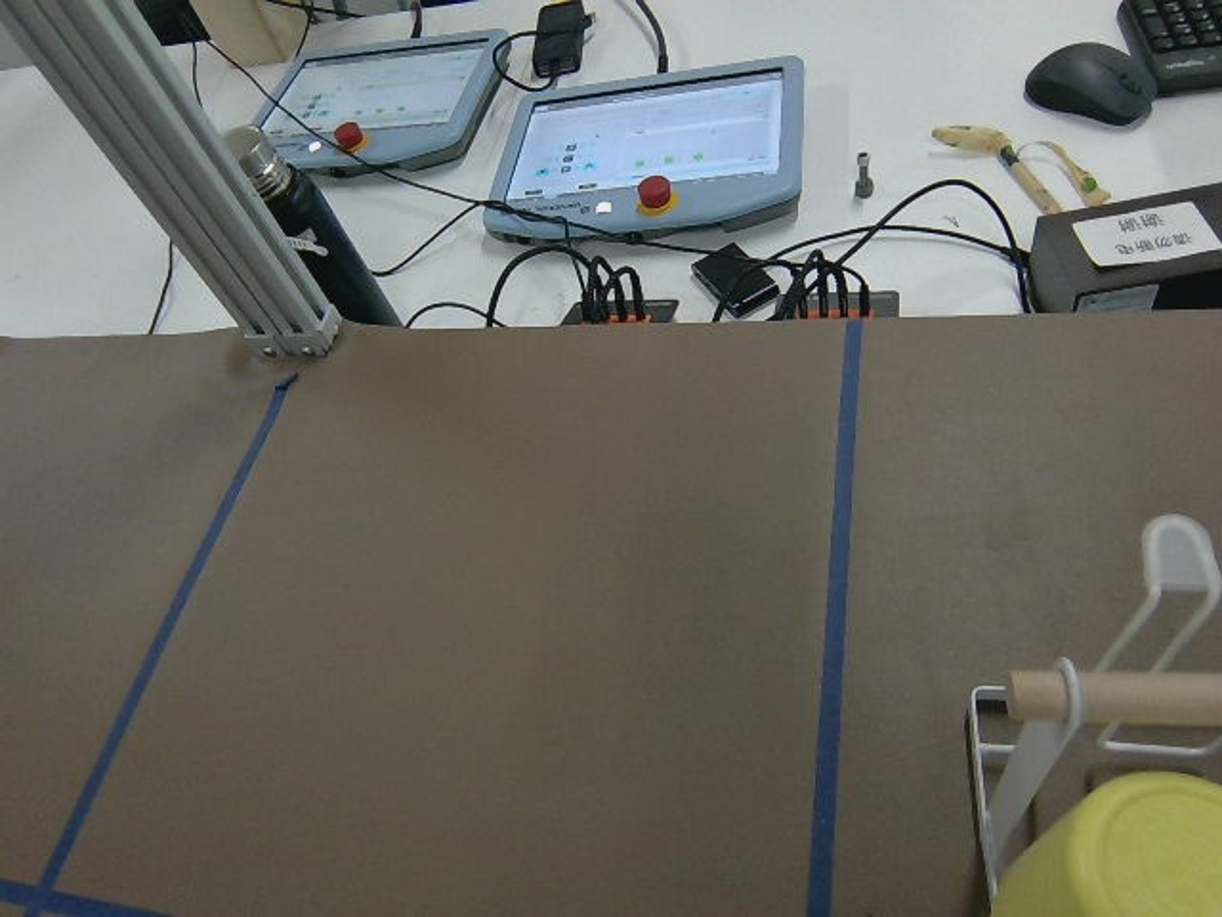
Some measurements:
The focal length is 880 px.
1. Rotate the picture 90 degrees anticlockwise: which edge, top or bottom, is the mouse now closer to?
top
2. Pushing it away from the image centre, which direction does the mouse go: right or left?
right
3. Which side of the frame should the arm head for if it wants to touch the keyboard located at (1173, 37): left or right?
right
